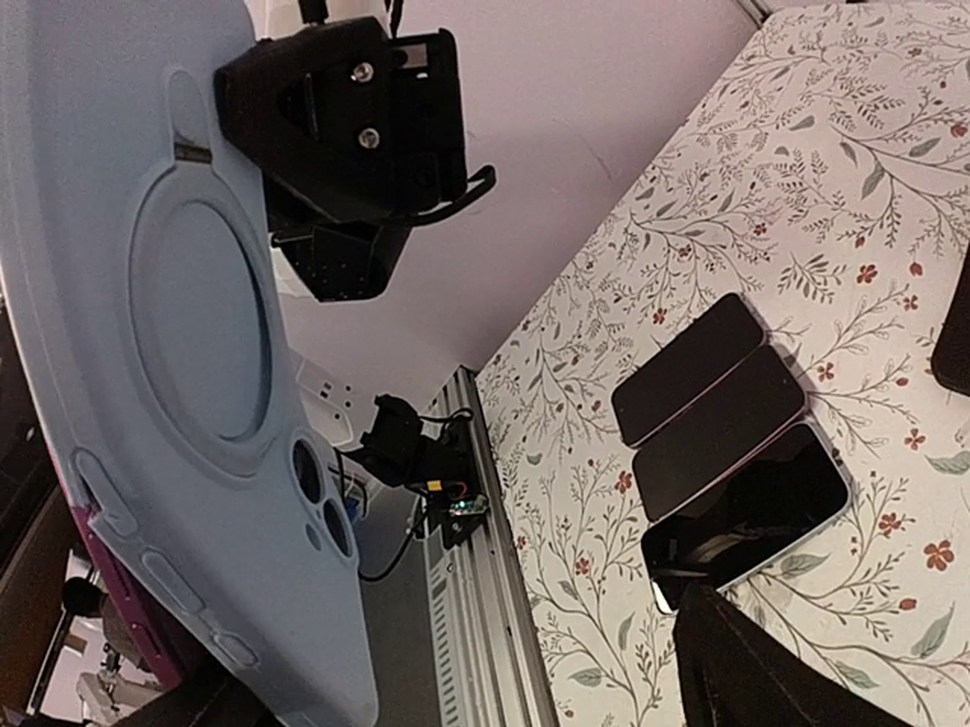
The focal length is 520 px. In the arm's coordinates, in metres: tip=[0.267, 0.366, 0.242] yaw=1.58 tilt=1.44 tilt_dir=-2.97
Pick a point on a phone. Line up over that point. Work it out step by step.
Phone: at (725, 333)
Where the gripper would land: (494, 625)
Offset right in the picture: about 0.024 m
Offset up in the picture: about 0.270 m
Picture right, in the arm's axes = (cos(yaw), sin(yaw)) = (cos(1.58), sin(1.58)) = (-0.009, 1.000)
Picture up, in the arm's axes = (-sin(yaw), cos(yaw)) = (-1.000, -0.009)
Move = offset right * picture right + offset up * picture up = 0.024 * (-0.009, 1.000) + 0.270 * (-1.000, -0.009) = (-0.270, 0.022) m
Goal = tip + move = (0.267, 0.366) + (-0.270, 0.022) = (-0.003, 0.388) m
Distance to move = sqrt((-0.270)^2 + 0.022^2) = 0.271 m
Lined up to begin with (within 0.02 m)? 0.271 >= 0.02, so no
